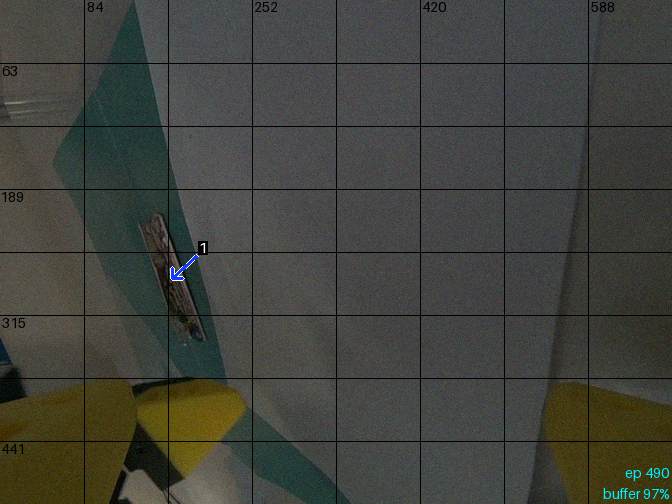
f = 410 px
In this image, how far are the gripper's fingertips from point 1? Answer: 24.4 centimetres, roughly.
